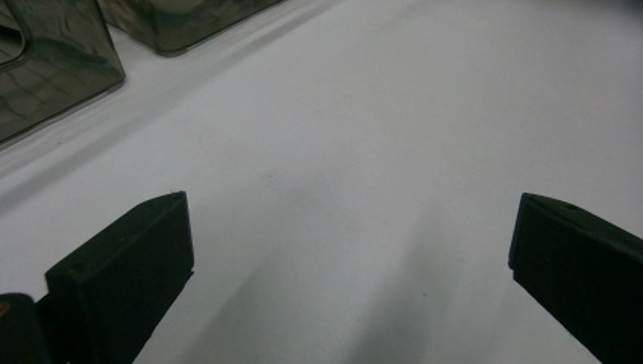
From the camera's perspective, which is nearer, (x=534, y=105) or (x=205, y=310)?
(x=205, y=310)

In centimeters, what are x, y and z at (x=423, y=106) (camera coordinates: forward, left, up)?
(19.8, -6.1, 4.5)

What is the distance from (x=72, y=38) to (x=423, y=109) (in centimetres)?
17.9

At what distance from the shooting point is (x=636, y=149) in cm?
19.9

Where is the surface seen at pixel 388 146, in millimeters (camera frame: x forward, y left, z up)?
(173, -35, 19)

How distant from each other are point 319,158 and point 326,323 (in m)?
0.077

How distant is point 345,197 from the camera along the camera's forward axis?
0.493 feet

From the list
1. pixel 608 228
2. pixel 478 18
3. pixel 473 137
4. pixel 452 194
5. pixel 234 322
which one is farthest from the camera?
pixel 478 18

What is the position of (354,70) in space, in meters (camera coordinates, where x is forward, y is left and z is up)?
(0.211, -0.021, 0.071)

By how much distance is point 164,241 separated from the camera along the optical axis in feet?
0.226

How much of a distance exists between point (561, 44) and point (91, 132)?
341 mm

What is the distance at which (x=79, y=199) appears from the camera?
13.3 centimetres

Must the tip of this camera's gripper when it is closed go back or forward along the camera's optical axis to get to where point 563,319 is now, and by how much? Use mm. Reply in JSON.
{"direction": "back", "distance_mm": 39}

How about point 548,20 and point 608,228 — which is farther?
point 548,20

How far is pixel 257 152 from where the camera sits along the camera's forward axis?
0.160 m

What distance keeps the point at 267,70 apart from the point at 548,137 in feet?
0.567

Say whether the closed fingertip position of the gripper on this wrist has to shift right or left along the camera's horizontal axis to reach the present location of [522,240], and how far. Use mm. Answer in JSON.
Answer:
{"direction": "right", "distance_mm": 42}

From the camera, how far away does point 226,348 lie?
0.354 feet

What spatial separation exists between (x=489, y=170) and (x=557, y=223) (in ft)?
0.343

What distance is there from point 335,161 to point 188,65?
107 mm

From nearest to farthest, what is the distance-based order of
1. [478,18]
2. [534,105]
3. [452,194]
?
[452,194], [534,105], [478,18]

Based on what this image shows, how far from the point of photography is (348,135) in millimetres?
174

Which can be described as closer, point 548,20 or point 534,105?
point 534,105

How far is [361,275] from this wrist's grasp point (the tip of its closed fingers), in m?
0.034

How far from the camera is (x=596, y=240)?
6.6 centimetres

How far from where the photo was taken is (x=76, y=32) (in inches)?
5.61

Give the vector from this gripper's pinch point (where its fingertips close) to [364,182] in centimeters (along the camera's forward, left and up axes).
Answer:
(4.3, -1.1, 0.7)
